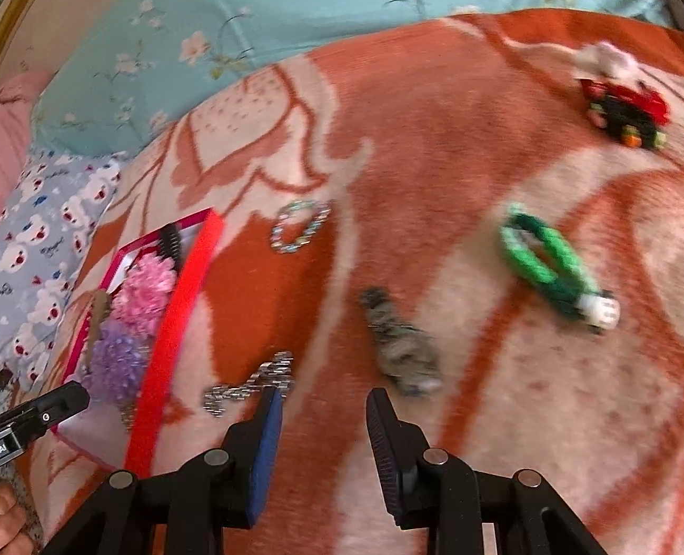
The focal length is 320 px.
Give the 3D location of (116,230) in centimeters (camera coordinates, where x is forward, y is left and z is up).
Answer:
(50.8, 42.5, 10.3)

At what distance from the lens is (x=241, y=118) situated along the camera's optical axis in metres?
0.459

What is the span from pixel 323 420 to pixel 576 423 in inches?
5.25

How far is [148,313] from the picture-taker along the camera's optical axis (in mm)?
263

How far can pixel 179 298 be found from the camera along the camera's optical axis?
27.2cm

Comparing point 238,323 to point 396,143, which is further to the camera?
point 396,143

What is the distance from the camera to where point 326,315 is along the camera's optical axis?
229 millimetres

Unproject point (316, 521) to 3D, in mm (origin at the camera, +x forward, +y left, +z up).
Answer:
(125, 11, -118)

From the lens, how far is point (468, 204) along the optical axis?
0.216 metres

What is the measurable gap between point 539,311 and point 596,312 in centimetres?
3.4

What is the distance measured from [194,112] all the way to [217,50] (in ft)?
0.404

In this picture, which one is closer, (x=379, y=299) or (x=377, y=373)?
(x=377, y=373)

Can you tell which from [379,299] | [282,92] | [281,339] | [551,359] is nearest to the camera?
[551,359]

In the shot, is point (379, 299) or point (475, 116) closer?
point (379, 299)

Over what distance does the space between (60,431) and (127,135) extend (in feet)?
1.954

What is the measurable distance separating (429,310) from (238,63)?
1.703 feet

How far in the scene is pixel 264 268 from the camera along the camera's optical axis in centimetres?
29.8

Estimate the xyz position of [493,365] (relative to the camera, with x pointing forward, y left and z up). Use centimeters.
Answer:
(14.3, -7.5, -4.1)

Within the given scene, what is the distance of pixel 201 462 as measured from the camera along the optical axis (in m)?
0.070

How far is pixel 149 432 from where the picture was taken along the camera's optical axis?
0.210 m

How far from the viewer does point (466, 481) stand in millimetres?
65

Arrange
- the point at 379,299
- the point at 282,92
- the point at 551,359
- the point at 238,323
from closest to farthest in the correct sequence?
the point at 551,359 → the point at 379,299 → the point at 238,323 → the point at 282,92

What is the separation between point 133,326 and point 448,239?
0.944 ft
